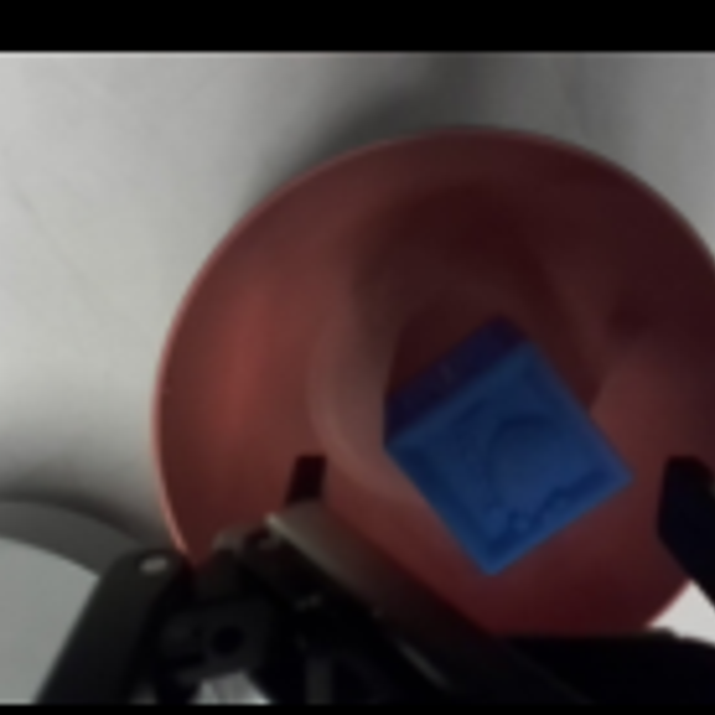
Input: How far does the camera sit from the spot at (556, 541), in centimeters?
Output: 23.1 cm.
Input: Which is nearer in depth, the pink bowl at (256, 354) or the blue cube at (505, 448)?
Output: The blue cube.
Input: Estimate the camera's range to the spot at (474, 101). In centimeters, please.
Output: 22.0 cm.
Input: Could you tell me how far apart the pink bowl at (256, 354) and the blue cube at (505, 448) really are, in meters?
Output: 0.090 m.
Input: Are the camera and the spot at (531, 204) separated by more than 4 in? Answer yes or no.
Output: Yes.
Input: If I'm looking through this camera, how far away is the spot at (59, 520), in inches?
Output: 8.2 in.
